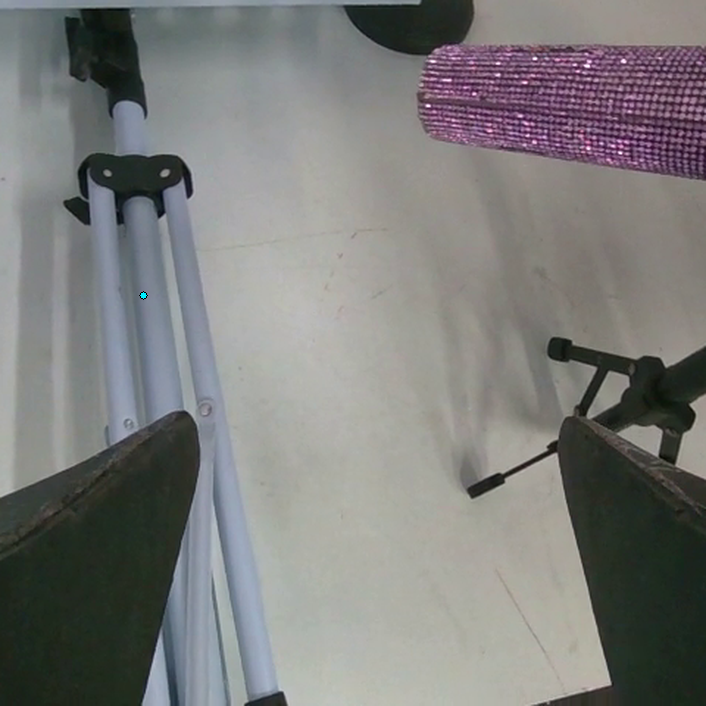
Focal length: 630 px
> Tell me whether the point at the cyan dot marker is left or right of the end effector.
left
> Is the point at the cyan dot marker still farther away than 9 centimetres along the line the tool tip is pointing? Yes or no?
yes
